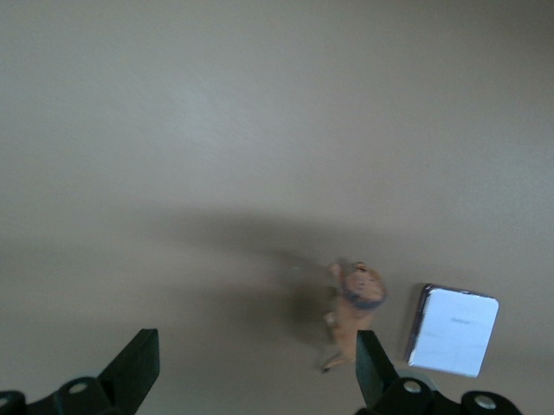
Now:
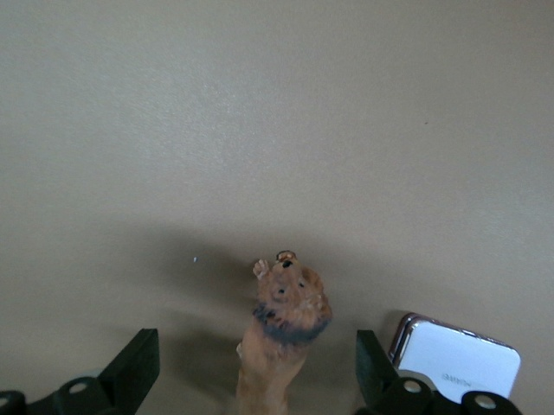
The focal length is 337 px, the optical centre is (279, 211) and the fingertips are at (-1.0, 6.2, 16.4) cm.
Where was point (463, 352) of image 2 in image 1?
[462, 304]
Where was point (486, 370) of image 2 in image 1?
[477, 312]
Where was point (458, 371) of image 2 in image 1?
[460, 315]
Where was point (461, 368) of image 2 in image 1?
[462, 313]
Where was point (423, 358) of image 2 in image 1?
[438, 310]
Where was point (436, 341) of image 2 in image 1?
[445, 299]
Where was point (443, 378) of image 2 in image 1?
[451, 320]
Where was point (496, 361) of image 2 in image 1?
[483, 307]
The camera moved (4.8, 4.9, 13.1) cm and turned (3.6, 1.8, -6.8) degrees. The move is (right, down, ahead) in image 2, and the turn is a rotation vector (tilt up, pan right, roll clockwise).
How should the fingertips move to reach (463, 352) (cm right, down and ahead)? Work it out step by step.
In image 1: (462, 304)
Lens distortion: small
Corrected for the turn = (462, 304) rotated by (-3.6, -1.8, 6.8) degrees = (439, 346)
Disparity in x = 439 − 463 = -24 px
Pixels from centre = 439 − 279 = 160 px
Depth = (focal length × move right − pixels from centre × move ahead) / disparity = (337 × 4.8 − 160 × 13.1) / (-24) = (1617.6 − 2096) / (-24) = -478.4 / (-24) = 19.9 cm
Right of the camera ≈ 11.0 cm
Down from the camera ≈ 8.5 cm
From the fingertips = (right, down, depth) − fingertips = (11.0, 8.5, 19.9) − (-1.0, 6.2, 16.4) = (12.0, 2.3, 3.5) cm
If I closed now, would that point be between the fingertips? no
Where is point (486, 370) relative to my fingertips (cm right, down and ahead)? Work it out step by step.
In image 1: (477, 312)
Lens distortion: small
Corrected for the turn = (477, 312) rotated by (-3.6, -1.8, 6.8) degrees = (453, 356)
Disparity in x = 453 − 486 = -33 px
Pixels from centre = 453 − 279 = 174 px
Depth = (focal length × move right − pixels from centre × move ahead) / disparity = (337 × 4.8 − 174 × 13.1) / (-33) = (1617.6 − 2279.4) / (-33) = -661.8 / (-33) = 20.1 cm
Right of the camera ≈ 12.5 cm
Down from the camera ≈ 9.6 cm
From the fingertips = (right, down, depth) − fingertips = (12.5, 9.6, 20.1) − (-1.0, 6.2, 16.4) = (13.5, 3.4, 3.7) cm
If I closed now, would that point be between the fingertips? no
